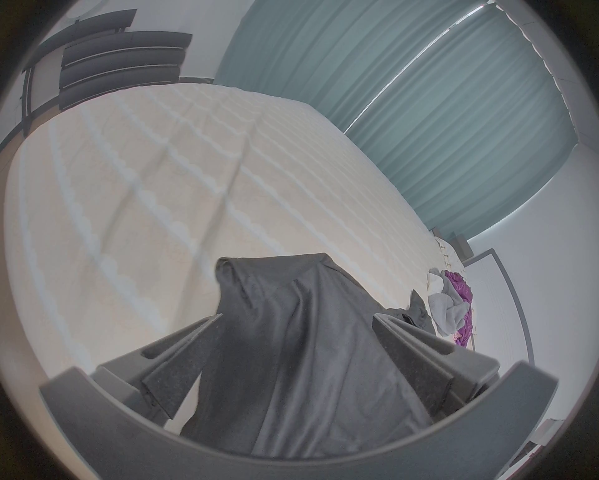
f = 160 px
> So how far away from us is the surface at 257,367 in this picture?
It's 0.121 m away.
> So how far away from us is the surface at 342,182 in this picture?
It's 0.453 m away.
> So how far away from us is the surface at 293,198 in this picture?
It's 0.281 m away.
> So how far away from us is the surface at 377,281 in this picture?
It's 0.306 m away.
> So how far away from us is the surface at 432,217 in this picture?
It's 1.328 m away.
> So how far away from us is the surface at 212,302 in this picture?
It's 0.136 m away.
